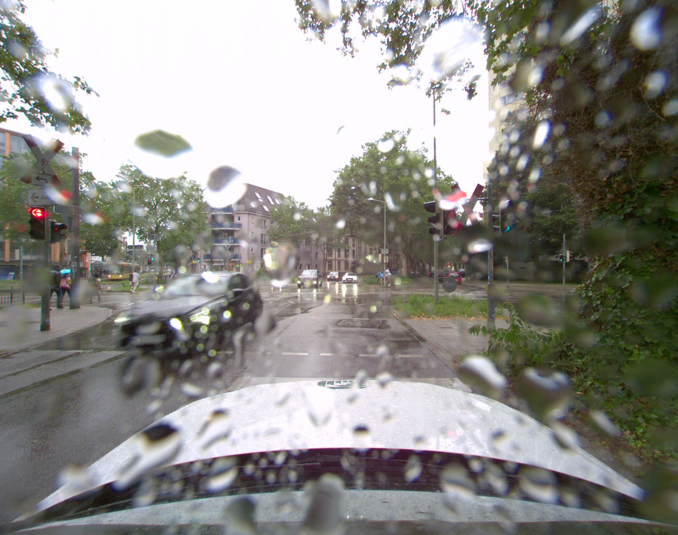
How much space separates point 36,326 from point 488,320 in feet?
41.7

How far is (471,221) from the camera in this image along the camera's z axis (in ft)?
23.2

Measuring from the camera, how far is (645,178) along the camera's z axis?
23.2 meters

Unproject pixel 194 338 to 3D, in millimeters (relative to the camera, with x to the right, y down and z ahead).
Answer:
(-2684, 1296, 5497)

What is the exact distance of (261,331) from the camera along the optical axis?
7.24 metres

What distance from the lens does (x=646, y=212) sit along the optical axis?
24091mm

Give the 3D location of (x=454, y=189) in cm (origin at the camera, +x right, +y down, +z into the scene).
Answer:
(272, -182, 706)

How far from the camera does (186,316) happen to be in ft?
18.0

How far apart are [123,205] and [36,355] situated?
103ft

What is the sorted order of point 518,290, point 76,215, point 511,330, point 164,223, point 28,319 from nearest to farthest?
point 518,290
point 511,330
point 76,215
point 28,319
point 164,223

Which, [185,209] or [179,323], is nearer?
[179,323]

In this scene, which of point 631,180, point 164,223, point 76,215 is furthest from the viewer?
point 164,223

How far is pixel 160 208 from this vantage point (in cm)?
3493

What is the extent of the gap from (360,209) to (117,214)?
25999 millimetres

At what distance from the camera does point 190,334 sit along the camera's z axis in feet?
18.2

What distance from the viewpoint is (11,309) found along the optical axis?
40.3ft

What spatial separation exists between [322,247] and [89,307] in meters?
60.7

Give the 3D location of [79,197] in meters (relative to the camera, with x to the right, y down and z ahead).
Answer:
(-6.99, -1.87, 7.97)

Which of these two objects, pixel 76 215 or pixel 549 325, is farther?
pixel 76 215

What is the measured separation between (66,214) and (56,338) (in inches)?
131

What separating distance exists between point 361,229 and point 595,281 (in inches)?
1202

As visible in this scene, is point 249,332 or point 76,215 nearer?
point 249,332

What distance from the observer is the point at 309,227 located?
188 ft
